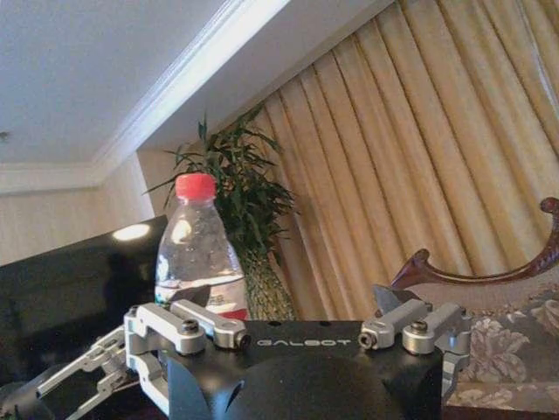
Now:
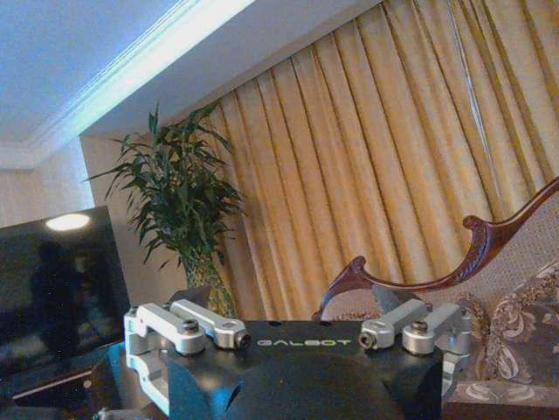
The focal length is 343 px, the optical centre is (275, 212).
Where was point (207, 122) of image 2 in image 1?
[253, 125]
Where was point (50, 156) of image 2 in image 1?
[112, 172]
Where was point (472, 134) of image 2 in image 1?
[544, 107]
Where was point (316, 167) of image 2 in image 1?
[367, 160]
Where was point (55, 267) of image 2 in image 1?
[124, 275]
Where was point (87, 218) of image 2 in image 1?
[149, 227]
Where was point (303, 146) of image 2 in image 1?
[352, 139]
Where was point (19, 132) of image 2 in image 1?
[85, 153]
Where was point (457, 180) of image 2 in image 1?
[527, 160]
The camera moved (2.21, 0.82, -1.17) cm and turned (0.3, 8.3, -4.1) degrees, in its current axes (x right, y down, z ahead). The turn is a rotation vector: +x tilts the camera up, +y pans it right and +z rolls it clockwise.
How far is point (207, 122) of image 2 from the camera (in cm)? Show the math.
Match in image 1: (253, 125)
Lens distortion: small
Without the rotation = (253, 125) rotated by (-0.3, -8.3, 4.1) degrees = (209, 122)
Parallax in x = 209 - 207 = 2 px, too small to triangulate
Depth by eye: about 288.4 cm
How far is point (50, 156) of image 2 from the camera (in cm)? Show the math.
Match in image 1: (112, 172)
Lens distortion: small
Without the rotation = (112, 172) rotated by (-0.3, -8.3, 4.1) degrees = (50, 156)
Parallax in x = 50 - 50 = 0 px, too small to triangulate
Depth by eye: about 284.2 cm
